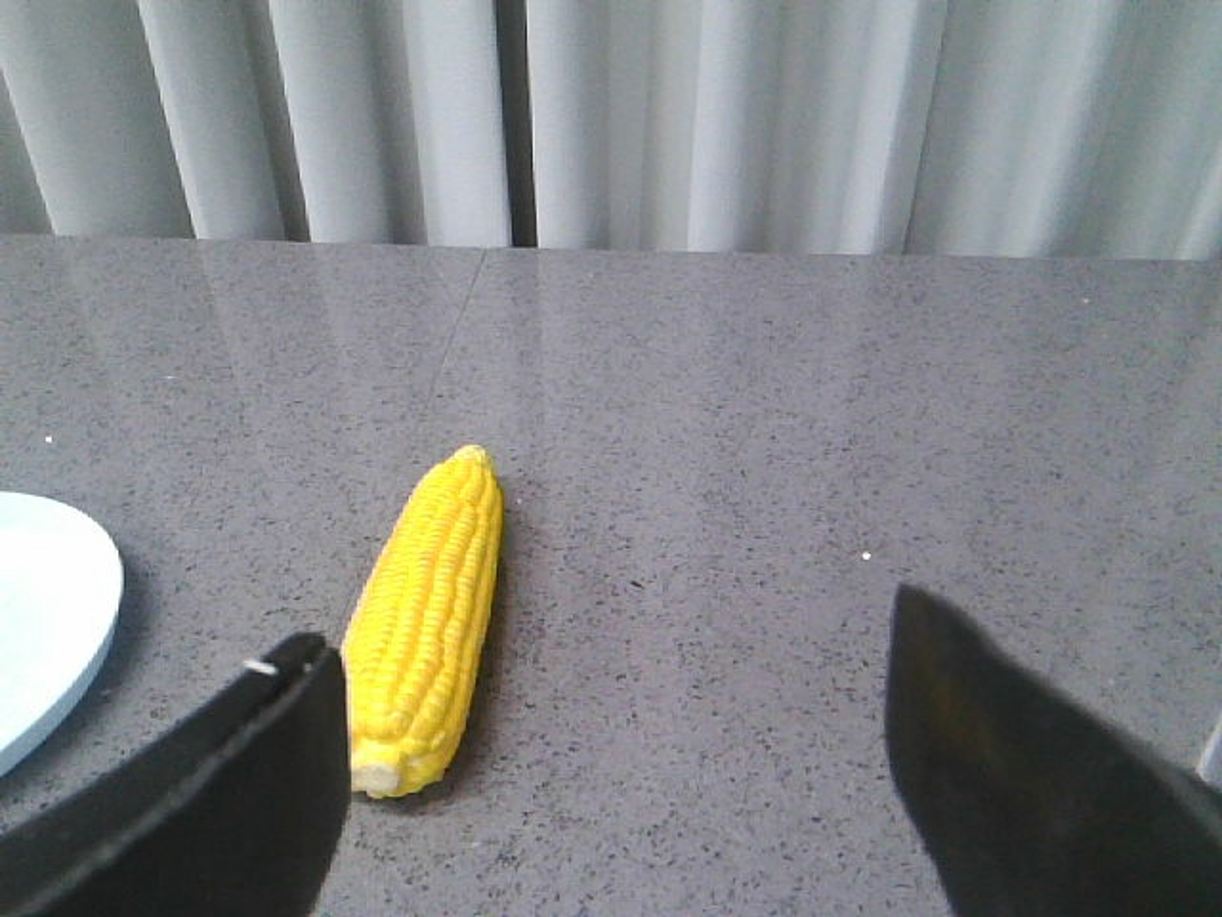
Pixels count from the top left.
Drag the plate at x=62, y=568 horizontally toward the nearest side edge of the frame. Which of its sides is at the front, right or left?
left
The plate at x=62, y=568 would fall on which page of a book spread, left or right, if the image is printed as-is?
left
